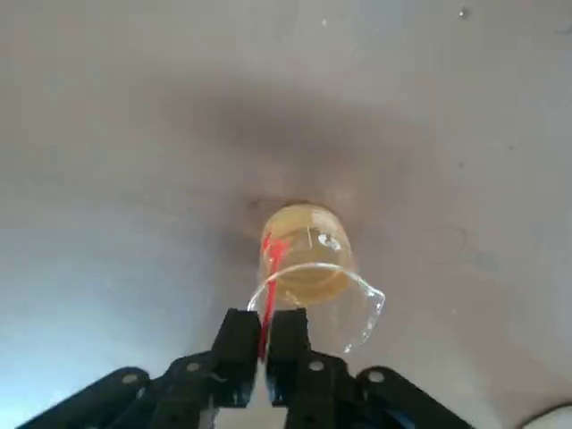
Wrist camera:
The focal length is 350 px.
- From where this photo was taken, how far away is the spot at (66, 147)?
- around 25.4 centimetres
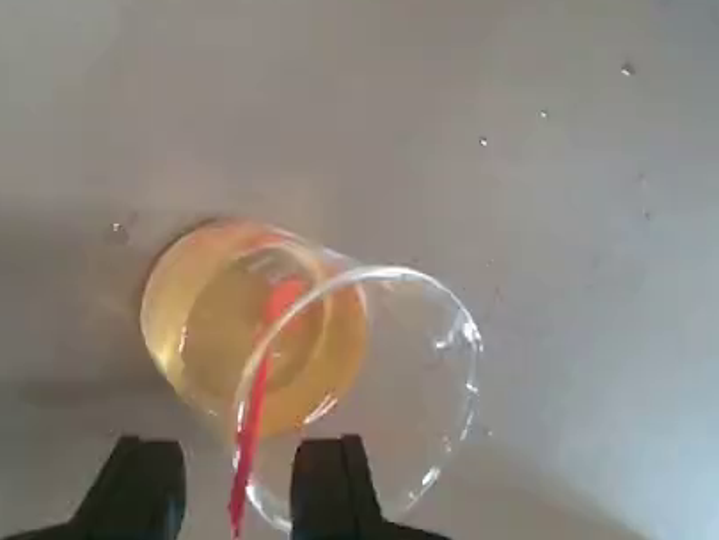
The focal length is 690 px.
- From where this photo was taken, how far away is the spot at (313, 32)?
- around 25.1 centimetres
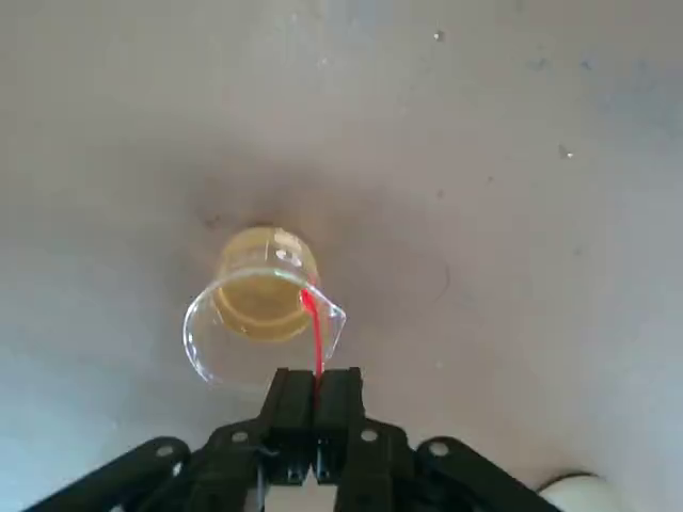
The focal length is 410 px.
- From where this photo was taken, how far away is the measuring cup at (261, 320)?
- around 28.4 centimetres
